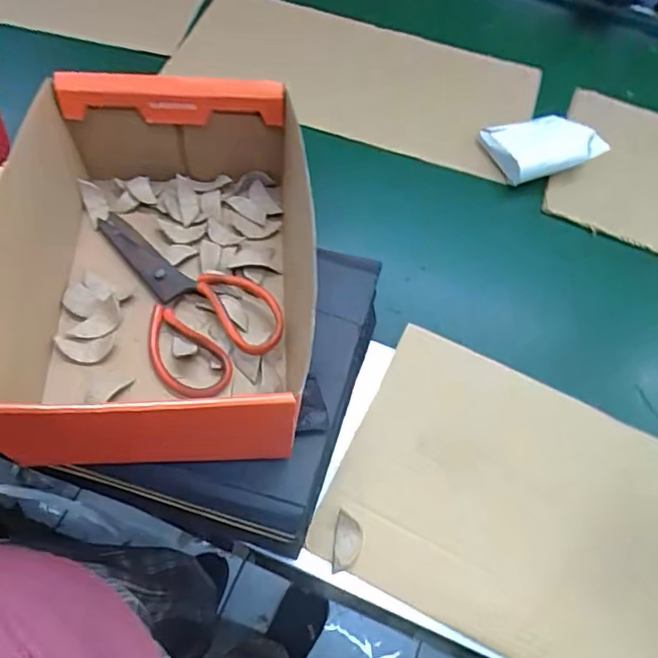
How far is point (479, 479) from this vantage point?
0.513m

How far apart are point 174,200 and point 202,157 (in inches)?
1.95

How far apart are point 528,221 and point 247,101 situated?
16.64 inches

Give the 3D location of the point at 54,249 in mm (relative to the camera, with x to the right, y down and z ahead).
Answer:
(-231, -67, 449)

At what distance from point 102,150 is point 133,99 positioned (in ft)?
0.223

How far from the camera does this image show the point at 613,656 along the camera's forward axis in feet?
1.451

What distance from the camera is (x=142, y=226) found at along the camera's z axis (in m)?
0.501

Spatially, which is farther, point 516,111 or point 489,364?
point 516,111

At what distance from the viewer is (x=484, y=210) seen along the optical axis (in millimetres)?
721

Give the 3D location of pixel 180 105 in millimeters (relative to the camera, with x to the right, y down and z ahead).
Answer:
(-129, -194, 463)

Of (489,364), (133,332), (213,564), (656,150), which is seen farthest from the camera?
(213,564)

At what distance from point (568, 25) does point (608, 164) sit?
0.410 metres

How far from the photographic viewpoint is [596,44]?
945mm

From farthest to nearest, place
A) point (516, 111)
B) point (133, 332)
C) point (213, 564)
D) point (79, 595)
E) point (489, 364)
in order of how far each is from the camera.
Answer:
point (213, 564)
point (516, 111)
point (489, 364)
point (133, 332)
point (79, 595)

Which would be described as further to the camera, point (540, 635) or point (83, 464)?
point (540, 635)

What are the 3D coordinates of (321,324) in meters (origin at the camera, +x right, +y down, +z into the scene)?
(-0.007, -0.004, 0.466)

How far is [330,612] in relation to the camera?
1.077 metres

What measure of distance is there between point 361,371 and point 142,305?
220 millimetres

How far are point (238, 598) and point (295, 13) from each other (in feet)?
3.660

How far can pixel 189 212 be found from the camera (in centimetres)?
51.4

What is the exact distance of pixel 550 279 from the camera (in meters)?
0.714

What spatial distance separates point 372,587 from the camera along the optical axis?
0.454 m

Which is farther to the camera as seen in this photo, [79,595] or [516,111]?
[516,111]
